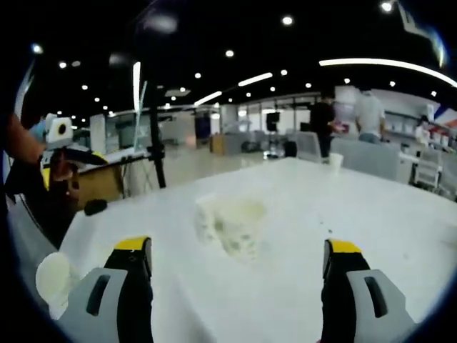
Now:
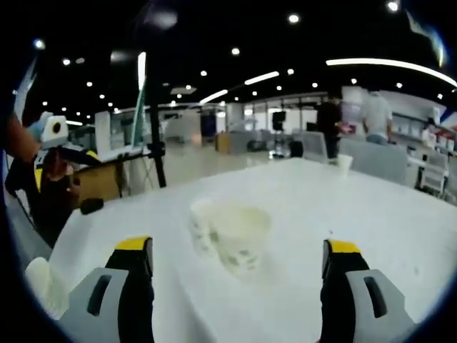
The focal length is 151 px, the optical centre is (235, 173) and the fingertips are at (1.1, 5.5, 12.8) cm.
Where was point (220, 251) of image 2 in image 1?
[223, 239]
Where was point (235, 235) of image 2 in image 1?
[238, 222]
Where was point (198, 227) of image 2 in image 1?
[204, 218]
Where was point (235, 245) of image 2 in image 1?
[237, 231]
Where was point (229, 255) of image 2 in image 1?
[232, 241]
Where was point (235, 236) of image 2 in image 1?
[238, 223]
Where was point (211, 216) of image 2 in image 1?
[216, 208]
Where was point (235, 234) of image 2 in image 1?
[236, 221]
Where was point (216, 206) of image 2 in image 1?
[219, 200]
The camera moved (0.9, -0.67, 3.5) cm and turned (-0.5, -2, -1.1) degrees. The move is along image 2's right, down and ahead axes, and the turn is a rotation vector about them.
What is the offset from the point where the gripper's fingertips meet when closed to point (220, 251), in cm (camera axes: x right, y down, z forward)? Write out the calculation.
Same point in image 1: (223, 239)
Lens distortion: too large to triangulate
Estimated depth ~ 19.9 cm
Right of the camera ~ -2.3 cm
Down from the camera ~ 11.4 cm
From the fingertips = (right, down, depth) - fingertips = (-2.3, 11.4, 19.9) - (1.1, 5.5, 12.8) = (-3.4, 5.9, 7.1) cm
Between the fingers? no
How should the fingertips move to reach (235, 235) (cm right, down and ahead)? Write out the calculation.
Same point in image 1: (238, 222)
Lens distortion: too large to triangulate
Estimated depth ~ 16.8 cm
Right of the camera ~ -0.1 cm
Down from the camera ~ 7.3 cm
From the fingertips = (right, down, depth) - fingertips = (-0.1, 7.3, 16.8) - (1.1, 5.5, 12.8) = (-1.2, 1.8, 4.0) cm
Between the fingers? no
